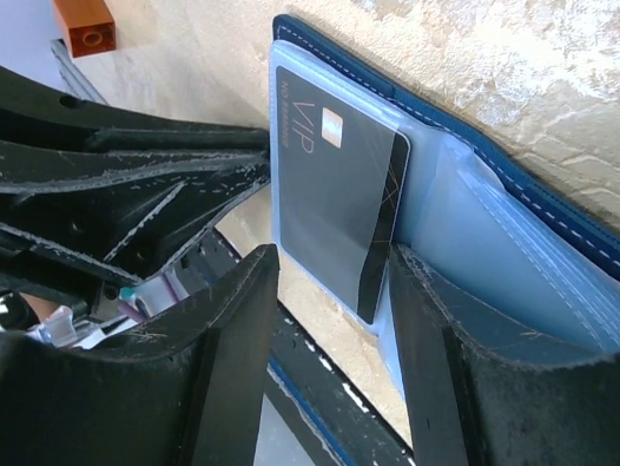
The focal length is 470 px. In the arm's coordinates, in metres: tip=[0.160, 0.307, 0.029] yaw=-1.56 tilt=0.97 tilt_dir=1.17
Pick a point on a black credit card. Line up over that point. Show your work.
Black credit card: at (343, 162)
Spot straight below the gripper: (357, 243)
Offset right in the image: about -0.005 m
Offset up in the image: about 0.028 m
Image right, in the arm's axes = (cos(yaw), sin(yaw)) = (cos(-1.56), sin(-1.56)) = (0.011, -1.000)
Image up, in the arm's axes = (-sin(yaw), cos(yaw)) = (1.000, 0.011)
Move = offset right * image right + offset up * image up = -0.005 * (0.011, -1.000) + 0.028 * (1.000, 0.011) = (0.028, 0.005) m
Goal = tip + move = (0.160, 0.307) + (0.028, 0.005) = (0.188, 0.312) m
Length of the move = sqrt(0.028^2 + 0.005^2) = 0.028 m
Lined up already (within 0.02 m)? 0.028 >= 0.02, so no
